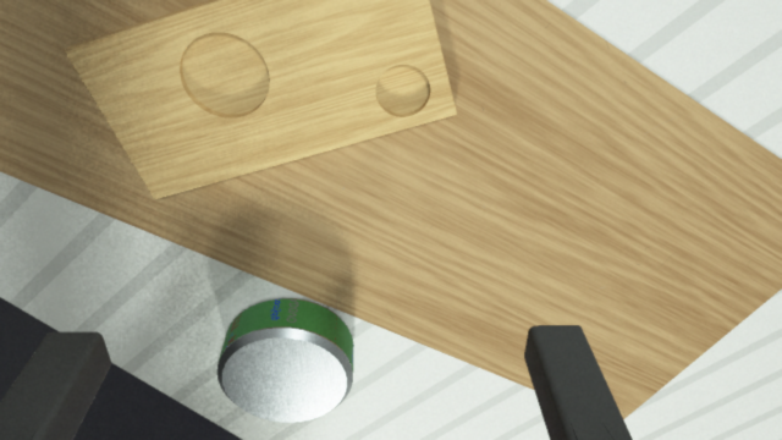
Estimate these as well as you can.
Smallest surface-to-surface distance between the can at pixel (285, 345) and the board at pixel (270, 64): 8.9 cm
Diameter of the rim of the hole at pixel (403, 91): 2.7 cm
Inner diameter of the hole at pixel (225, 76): 4.3 cm
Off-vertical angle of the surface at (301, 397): 90°
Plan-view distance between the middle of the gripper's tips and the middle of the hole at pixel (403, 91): 3.7 cm
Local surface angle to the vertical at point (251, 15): 90°
